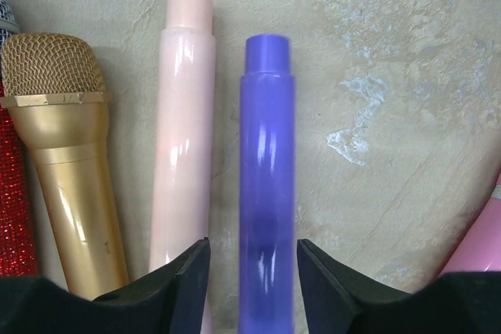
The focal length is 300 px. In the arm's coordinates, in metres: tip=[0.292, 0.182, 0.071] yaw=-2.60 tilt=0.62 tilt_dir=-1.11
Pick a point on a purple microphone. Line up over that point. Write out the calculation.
Purple microphone: pixel (266, 200)
Going straight down, the gripper lands at: (252, 235)
Gap right in the image ≈ 0.007 m
Gap up in the image ≈ 0.019 m
Image right, in the arm's axes = (cos(yaw), sin(yaw)) = (cos(-2.60), sin(-2.60)) = (-0.857, -0.516)
Image up, in the arm's axes = (-sin(yaw), cos(yaw)) = (0.516, -0.857)
Move = gap right · image right + gap up · image up = 0.007 · (-0.857, -0.516) + 0.019 · (0.516, -0.857) = (0.004, -0.020) m
Target = tip + move = (0.292, 0.182) + (0.004, -0.020) = (0.296, 0.162) m
Distance to move = √(0.004² + (-0.020)²) = 0.02040 m
Already lined up (within 0.02 m)? 0.02040 ≥ 0.02, so no
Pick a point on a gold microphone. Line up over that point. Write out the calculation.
Gold microphone: pixel (57, 97)
Going straight down, the gripper lands at: (252, 235)
Gap right in the image ≈ -0.093 m
Gap up in the image ≈ 0.070 m
Image right, in the arm's axes = (cos(yaw), sin(yaw)) = (cos(-2.60), sin(-2.60)) = (-0.857, -0.516)
Image up, in the arm's axes = (-sin(yaw), cos(yaw)) = (0.516, -0.857)
Move = gap right · image right + gap up · image up = -0.093 · (-0.857, -0.516) + 0.070 · (0.516, -0.857) = (0.116, -0.012) m
Target = tip + move = (0.292, 0.182) + (0.116, -0.012) = (0.408, 0.170) m
Distance to move = √(0.116² + (-0.012)²) = 0.117 m
Already lined up (within 0.02 m)? 0.117 ≥ 0.02, so no
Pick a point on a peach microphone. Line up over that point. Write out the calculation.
Peach microphone: pixel (186, 42)
Going straight down, the gripper lands at: (252, 235)
Gap right in the image ≈ -0.034 m
Gap up in the image ≈ 0.101 m
Image right, in the arm's axes = (cos(yaw), sin(yaw)) = (cos(-2.60), sin(-2.60)) = (-0.857, -0.516)
Image up, in the arm's axes = (-sin(yaw), cos(yaw)) = (0.516, -0.857)
Move = gap right · image right + gap up · image up = -0.034 · (-0.857, -0.516) + 0.101 · (0.516, -0.857) = (0.081, -0.069) m
Target = tip + move = (0.292, 0.182) + (0.081, -0.069) = (0.373, 0.113) m
Distance to move = √(0.081² + (-0.069)²) = 0.106 m
Already lined up (within 0.02 m)? 0.106 ≥ 0.02, so no
